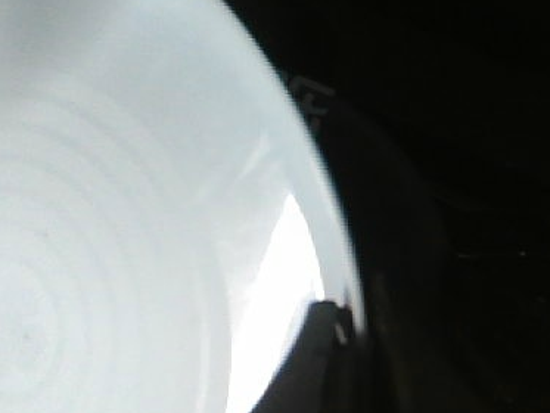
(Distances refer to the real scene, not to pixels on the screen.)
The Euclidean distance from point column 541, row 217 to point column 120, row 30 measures 11.6 cm.
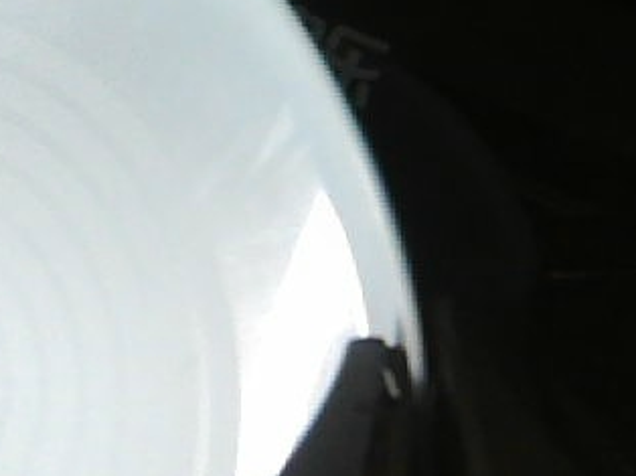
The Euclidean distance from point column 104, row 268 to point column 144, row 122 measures 2.1 cm.
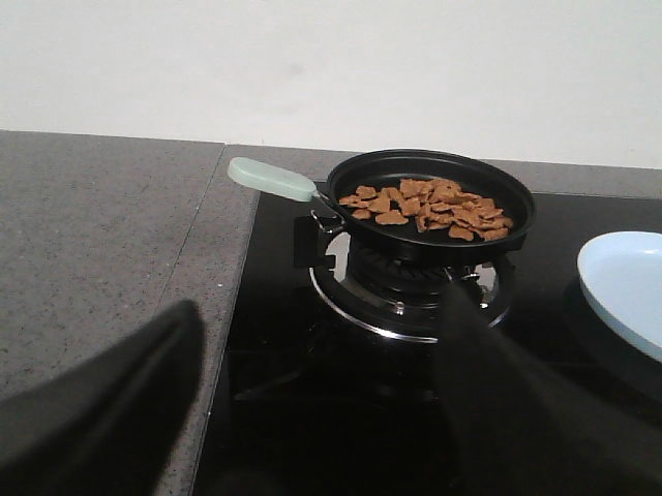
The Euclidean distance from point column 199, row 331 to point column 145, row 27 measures 57.8 cm.
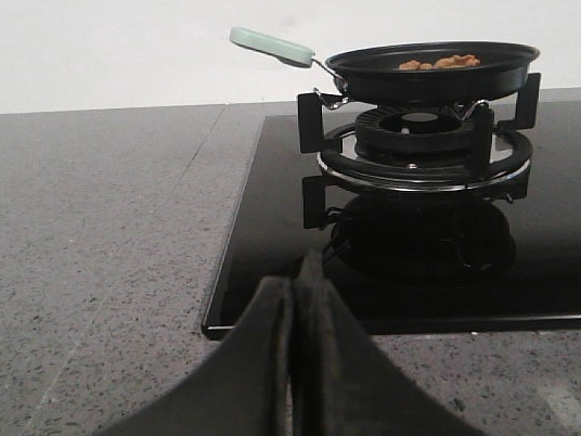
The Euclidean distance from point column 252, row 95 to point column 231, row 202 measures 34.7 cm.
